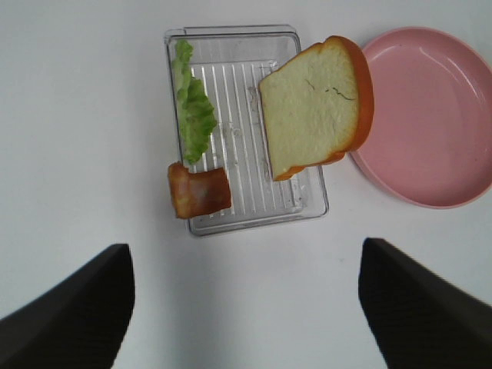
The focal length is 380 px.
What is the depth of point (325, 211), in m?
0.402
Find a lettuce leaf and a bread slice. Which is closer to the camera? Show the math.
Lettuce leaf: pixel (197, 121), depth ≈ 38.9 cm
Bread slice: pixel (318, 99), depth ≈ 32.7 cm
Comparison: 32.7 < 38.9
Closer: bread slice
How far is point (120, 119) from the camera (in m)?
0.381
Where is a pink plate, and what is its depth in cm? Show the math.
Pixel: (426, 151)
Endpoints: (422, 28), (422, 205)
Apparent size = 205 − 28 = 177 px
Real size ≈ 20.6 cm
Distance = focal length × real size / apparent size = 380 × 20.6 / 177 = 44.2 cm
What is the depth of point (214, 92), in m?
0.408
